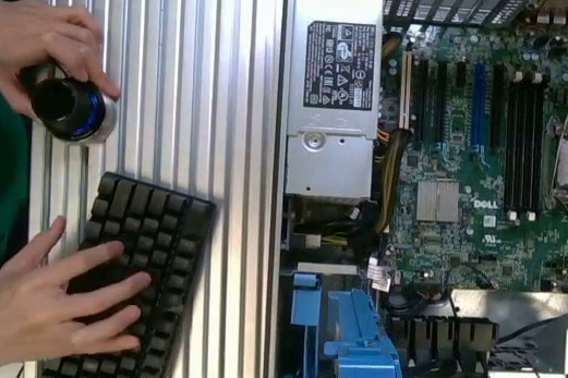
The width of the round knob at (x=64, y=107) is 0.063 m.
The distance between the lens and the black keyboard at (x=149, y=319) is 0.447 m.
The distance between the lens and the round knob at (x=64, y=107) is 0.426 m.
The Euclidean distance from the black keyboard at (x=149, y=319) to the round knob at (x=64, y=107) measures 0.232 m.
